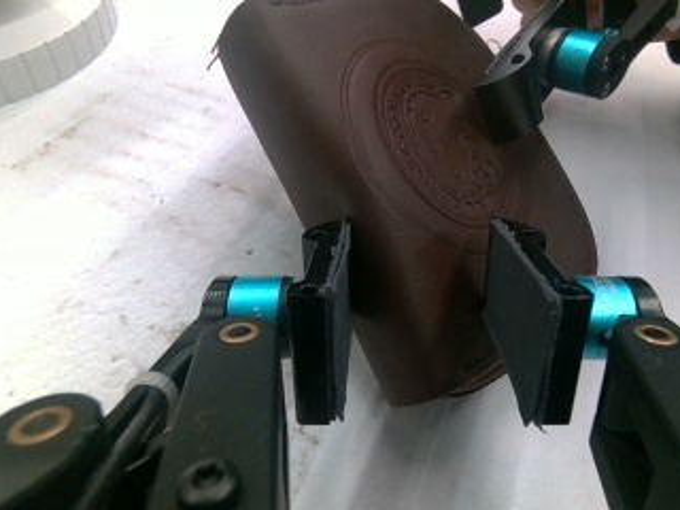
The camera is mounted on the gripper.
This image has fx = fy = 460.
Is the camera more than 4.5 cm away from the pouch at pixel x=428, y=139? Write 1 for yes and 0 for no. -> 1
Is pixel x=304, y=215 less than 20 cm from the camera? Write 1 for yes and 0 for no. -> 1
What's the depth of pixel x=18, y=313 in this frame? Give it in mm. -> I'd say 122 mm.
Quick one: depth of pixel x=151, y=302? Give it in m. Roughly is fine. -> Somewhere near 0.13 m.
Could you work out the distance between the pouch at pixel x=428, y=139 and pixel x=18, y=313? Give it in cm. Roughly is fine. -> Roughly 11 cm.
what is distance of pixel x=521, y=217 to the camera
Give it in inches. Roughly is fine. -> 4 in or so.
